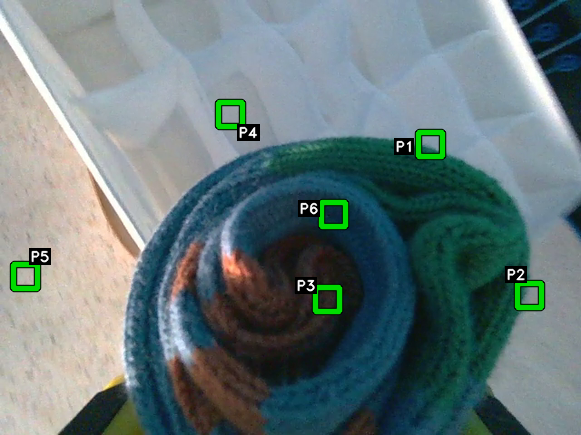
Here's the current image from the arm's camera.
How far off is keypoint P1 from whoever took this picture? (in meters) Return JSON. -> {"estimate_m": 0.277}
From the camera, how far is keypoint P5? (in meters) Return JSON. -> {"estimate_m": 0.244}
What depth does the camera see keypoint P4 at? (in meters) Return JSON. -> {"estimate_m": 0.220}
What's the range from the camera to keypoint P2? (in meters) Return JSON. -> {"estimate_m": 0.417}
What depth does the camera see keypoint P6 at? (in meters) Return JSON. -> {"estimate_m": 0.068}
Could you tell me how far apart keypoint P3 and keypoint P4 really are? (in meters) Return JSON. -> {"estimate_m": 0.180}
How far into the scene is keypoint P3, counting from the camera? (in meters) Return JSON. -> {"estimate_m": 0.066}
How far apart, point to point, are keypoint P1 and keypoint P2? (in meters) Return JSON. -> {"estimate_m": 0.270}
